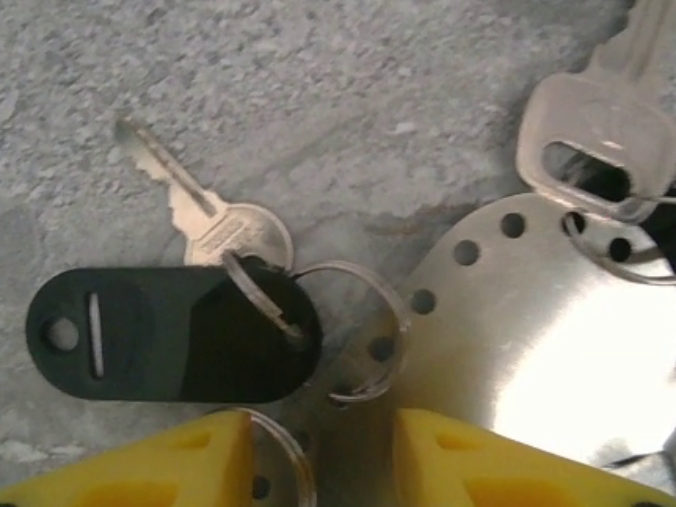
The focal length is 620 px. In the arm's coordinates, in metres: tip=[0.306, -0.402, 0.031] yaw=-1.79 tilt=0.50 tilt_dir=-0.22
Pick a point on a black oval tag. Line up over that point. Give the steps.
Black oval tag: at (171, 336)
Spot straight below the gripper: (320, 431)
Offset right in the picture ≈ -0.024 m
Offset up in the picture ≈ 0.016 m
Picture right, in the arm's axes = (cos(yaw), sin(yaw)) = (cos(-1.79), sin(-1.79)) = (-0.217, -0.976)
Picture up, in the arm's axes = (-sin(yaw), cos(yaw)) = (0.976, -0.217)
Move = offset right * picture right + offset up * picture up = -0.024 * (-0.217, -0.976) + 0.016 * (0.976, -0.217) = (0.021, 0.020) m
Goal = tip + move = (0.306, -0.402) + (0.021, 0.020) = (0.327, -0.382) m
Length of the move = sqrt(0.021^2 + 0.020^2) = 0.029 m
Lined up already (within 0.02 m)? 0.029 >= 0.02, so no
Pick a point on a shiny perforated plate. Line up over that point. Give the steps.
Shiny perforated plate: at (556, 355)
Spot straight below the gripper: (320, 431)
Offset right in the picture ≈ 0.038 m
Offset up in the picture ≈ 0.013 m
Picture right, in the arm's axes = (cos(yaw), sin(yaw)) = (cos(-1.79), sin(-1.79)) = (-0.217, -0.976)
Picture up, in the arm's axes = (-sin(yaw), cos(yaw)) = (0.976, -0.217)
Move = offset right * picture right + offset up * picture up = 0.038 * (-0.217, -0.976) + 0.013 * (0.976, -0.217) = (0.004, -0.040) m
Goal = tip + move = (0.306, -0.402) + (0.004, -0.040) = (0.310, -0.442) m
Length of the move = sqrt(0.004^2 + (-0.040)^2) = 0.040 m
Lined up already (within 0.02 m)? 0.040 >= 0.02, so no
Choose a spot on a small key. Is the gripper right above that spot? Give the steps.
Small key: at (187, 201)
Spot straight below the gripper: (320, 431)
Offset right in the picture ≈ -0.022 m
Offset up in the picture ≈ 0.038 m
Picture right, in the arm's axes = (cos(yaw), sin(yaw)) = (cos(-1.79), sin(-1.79)) = (-0.217, -0.976)
Picture up, in the arm's axes = (-sin(yaw), cos(yaw)) = (0.976, -0.217)
Move = offset right * picture right + offset up * picture up = -0.022 * (-0.217, -0.976) + 0.038 * (0.976, -0.217) = (0.042, 0.013) m
Goal = tip + move = (0.306, -0.402) + (0.042, 0.013) = (0.348, -0.389) m
Length of the move = sqrt(0.042^2 + 0.013^2) = 0.044 m
Lined up (within 0.02 m)? 0.044 >= 0.02, so no
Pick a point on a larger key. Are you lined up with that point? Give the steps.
Larger key: at (606, 110)
Spot straight below the gripper: (320, 431)
Offset right in the picture ≈ 0.048 m
Offset up in the picture ≈ 0.053 m
Picture right, in the arm's axes = (cos(yaw), sin(yaw)) = (cos(-1.79), sin(-1.79)) = (-0.217, -0.976)
Picture up, in the arm's axes = (-sin(yaw), cos(yaw)) = (0.976, -0.217)
Move = offset right * picture right + offset up * picture up = 0.048 * (-0.217, -0.976) + 0.053 * (0.976, -0.217) = (0.041, -0.058) m
Goal = tip + move = (0.306, -0.402) + (0.041, -0.058) = (0.347, -0.460) m
Length of the move = sqrt(0.041^2 + (-0.058)^2) = 0.071 m
Lined up (within 0.02 m)? 0.071 >= 0.02, so no
